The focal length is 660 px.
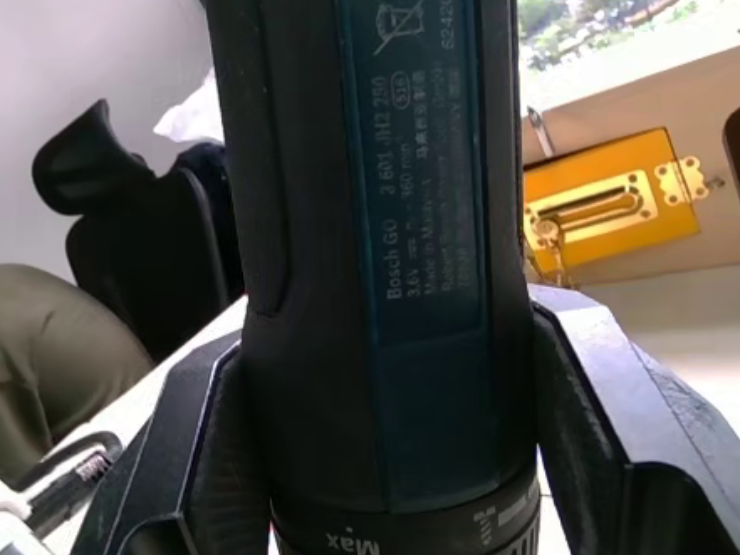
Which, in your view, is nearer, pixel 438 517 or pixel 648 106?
pixel 438 517

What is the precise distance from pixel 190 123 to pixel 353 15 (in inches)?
22.68

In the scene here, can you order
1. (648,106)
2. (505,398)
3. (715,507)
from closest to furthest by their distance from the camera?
(715,507) < (505,398) < (648,106)

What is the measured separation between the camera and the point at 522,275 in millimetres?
77

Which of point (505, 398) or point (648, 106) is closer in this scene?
point (505, 398)

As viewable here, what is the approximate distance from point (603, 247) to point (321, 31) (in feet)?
0.975

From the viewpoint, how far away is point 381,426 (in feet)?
0.242

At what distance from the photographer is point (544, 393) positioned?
7.9 centimetres

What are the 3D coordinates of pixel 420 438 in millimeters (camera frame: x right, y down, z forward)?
(6, 18, 75)

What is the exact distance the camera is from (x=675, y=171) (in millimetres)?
303

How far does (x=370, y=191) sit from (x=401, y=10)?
0.058 feet

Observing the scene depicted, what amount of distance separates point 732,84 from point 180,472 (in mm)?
292

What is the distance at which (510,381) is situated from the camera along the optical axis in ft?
0.257

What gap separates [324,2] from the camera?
6.3cm

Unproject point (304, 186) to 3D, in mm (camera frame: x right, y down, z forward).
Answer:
(-7, -9, 67)

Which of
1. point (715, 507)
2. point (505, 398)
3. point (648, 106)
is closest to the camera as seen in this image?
point (715, 507)

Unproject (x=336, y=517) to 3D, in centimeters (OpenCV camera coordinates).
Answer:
(-0.4, 2.9, 7.9)

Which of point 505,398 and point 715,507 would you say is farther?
point 505,398

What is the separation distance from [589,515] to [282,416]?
0.035 metres

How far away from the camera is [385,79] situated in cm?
6.5

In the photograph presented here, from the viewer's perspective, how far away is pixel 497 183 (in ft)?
0.234

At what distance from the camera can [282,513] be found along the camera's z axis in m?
0.084

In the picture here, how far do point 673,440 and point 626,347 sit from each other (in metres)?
0.014
